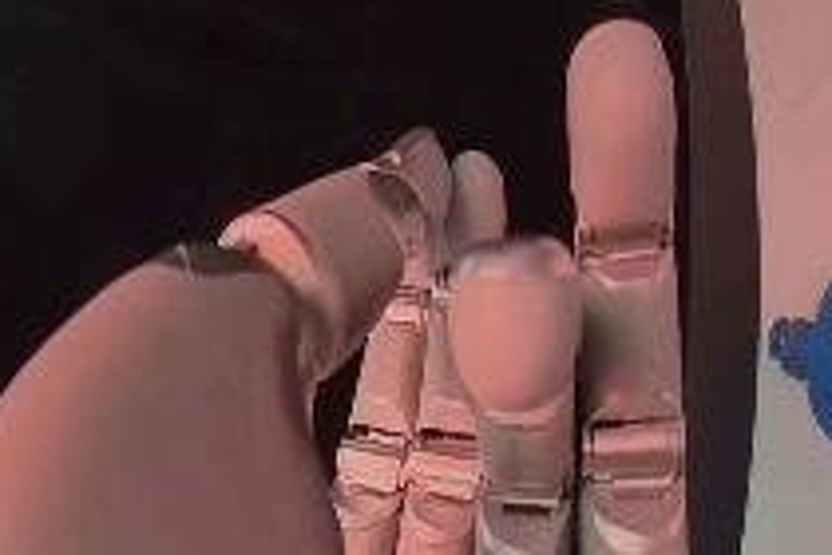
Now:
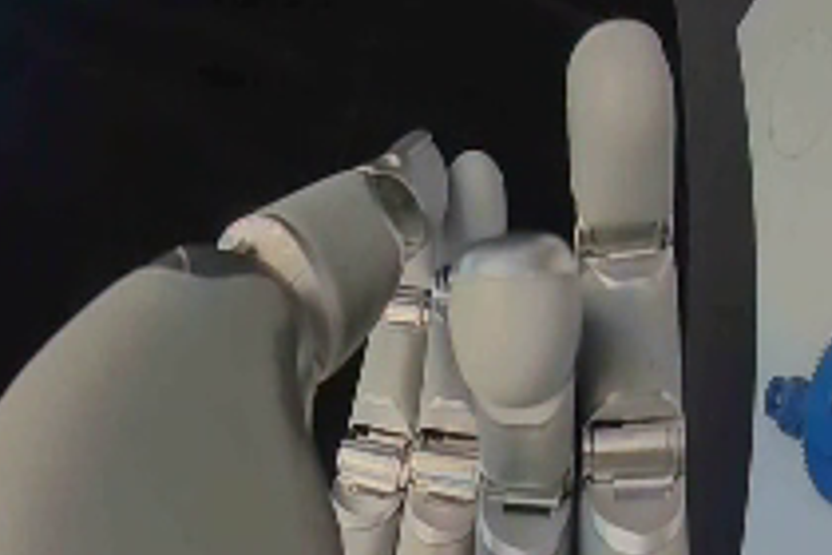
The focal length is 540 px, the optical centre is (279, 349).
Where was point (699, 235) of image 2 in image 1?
[700, 188]
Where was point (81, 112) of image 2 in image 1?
[82, 87]
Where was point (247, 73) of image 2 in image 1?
[248, 41]
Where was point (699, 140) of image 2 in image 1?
[700, 94]
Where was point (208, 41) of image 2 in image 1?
[207, 11]
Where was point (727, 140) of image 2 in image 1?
[728, 92]
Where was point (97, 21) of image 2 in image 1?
out of view
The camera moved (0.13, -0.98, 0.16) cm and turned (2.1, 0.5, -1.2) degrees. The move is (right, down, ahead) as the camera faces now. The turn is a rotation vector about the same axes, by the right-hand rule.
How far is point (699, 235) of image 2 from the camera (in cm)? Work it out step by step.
Same point in image 1: (700, 188)
Lens distortion: too large to triangulate
Depth by eye ≈ 31.2 cm
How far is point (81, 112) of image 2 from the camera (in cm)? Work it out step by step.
Same point in image 1: (82, 87)
Lens distortion: too large to triangulate
Depth by eye ≈ 74.2 cm
